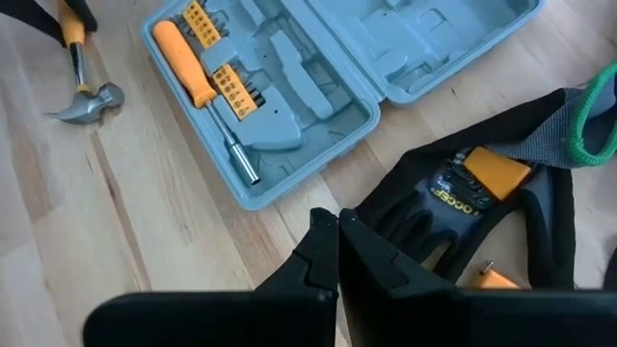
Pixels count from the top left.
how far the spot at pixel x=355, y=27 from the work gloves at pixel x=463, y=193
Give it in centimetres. roughly 14 cm
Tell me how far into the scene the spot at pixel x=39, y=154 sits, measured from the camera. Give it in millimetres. It's about 306 mm away.
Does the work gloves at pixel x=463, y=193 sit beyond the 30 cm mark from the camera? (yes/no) no
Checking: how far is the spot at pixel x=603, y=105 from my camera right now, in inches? The depth is 7 in.
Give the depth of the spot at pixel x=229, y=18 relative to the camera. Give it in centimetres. Approximately 27 cm.
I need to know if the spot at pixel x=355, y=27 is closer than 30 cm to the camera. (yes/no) yes
